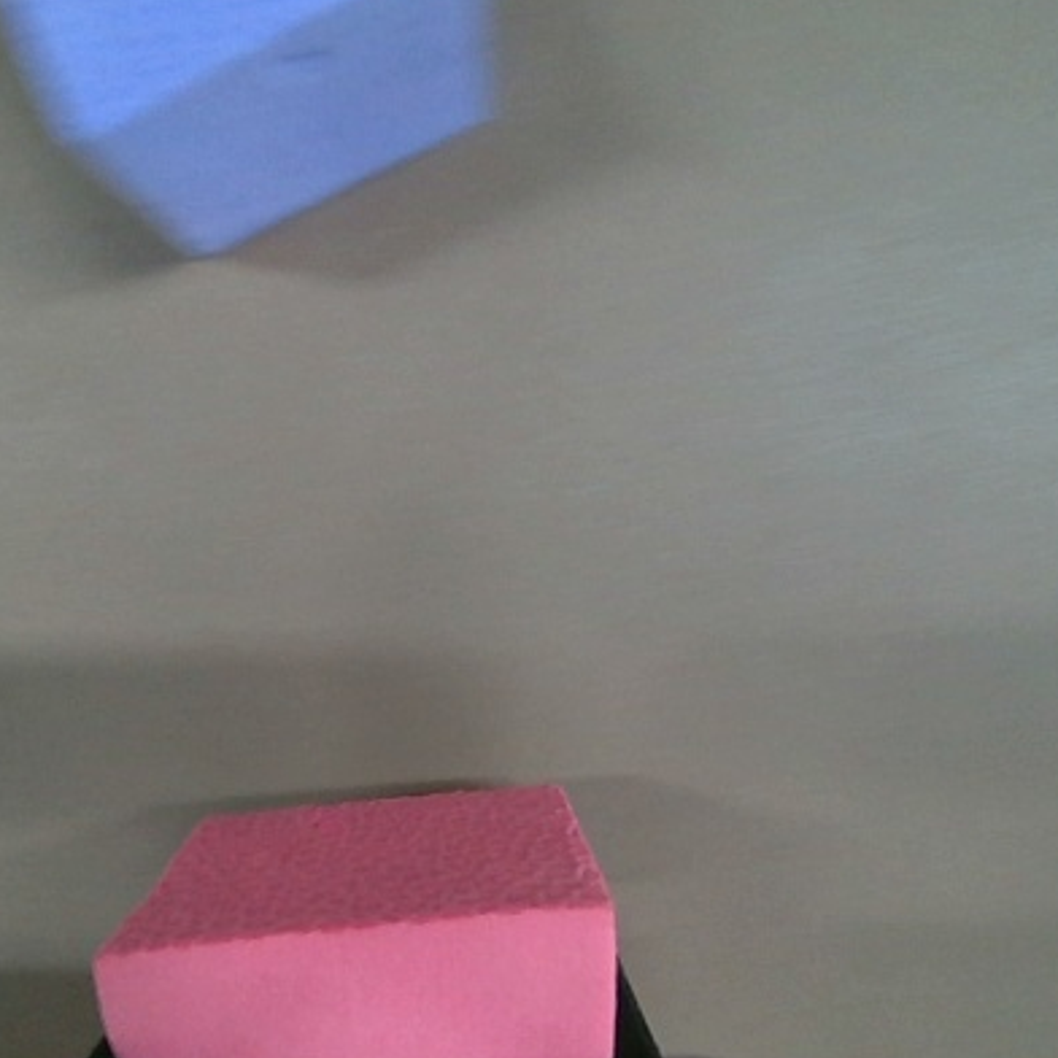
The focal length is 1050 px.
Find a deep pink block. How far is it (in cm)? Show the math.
Position in the image: (357, 997)
Opposite edges: (106, 1024), (611, 1024)
Size in the image = 611 - 106 = 505 px
Actual size: about 5.6 cm
Distance = focal length * actual size / size in the image = 1050 * 5.6 / 505 = 11.6 cm
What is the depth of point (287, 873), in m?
0.135
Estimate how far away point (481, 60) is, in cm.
17.2
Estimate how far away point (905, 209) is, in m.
0.192
